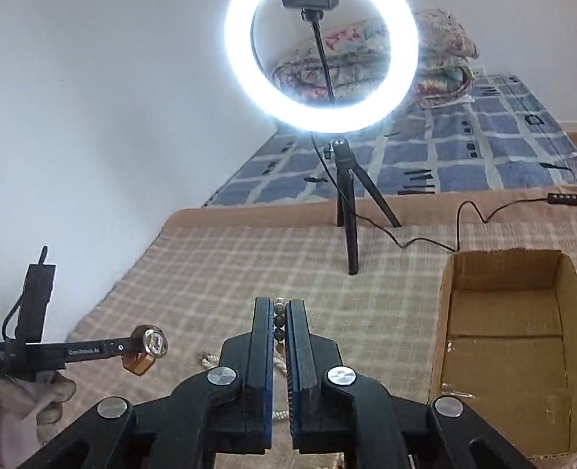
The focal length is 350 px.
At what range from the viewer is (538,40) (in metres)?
1.109

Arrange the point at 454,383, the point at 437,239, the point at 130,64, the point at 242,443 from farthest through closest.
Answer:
the point at 130,64 → the point at 437,239 → the point at 454,383 → the point at 242,443

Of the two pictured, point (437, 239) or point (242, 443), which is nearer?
point (242, 443)

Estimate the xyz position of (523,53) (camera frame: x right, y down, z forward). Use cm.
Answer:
(109.8, -80.8, 118.5)

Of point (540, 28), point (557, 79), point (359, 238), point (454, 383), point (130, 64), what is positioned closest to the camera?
point (454, 383)

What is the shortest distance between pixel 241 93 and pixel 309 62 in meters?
0.264

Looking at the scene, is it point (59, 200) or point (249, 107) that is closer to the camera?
point (59, 200)

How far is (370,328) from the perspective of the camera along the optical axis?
0.444 meters

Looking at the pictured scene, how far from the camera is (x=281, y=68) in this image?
3.820 ft

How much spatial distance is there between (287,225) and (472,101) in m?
0.887

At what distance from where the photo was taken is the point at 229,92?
106.7cm

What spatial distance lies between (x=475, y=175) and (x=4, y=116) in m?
0.960

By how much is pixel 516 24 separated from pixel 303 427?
1.763 metres

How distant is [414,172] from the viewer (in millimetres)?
776

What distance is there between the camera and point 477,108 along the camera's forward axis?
100.9cm

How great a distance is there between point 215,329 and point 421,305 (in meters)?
0.305

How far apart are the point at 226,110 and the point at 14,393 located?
39.33 inches

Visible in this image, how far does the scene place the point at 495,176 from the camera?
0.659m

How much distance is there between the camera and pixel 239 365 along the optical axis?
0.283 ft

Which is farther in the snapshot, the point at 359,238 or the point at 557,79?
the point at 557,79

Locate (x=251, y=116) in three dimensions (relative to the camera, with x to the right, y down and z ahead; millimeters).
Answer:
(-130, -418, 1189)

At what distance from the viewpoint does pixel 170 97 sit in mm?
842

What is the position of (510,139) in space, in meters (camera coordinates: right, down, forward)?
(0.601, -0.244, 0.780)
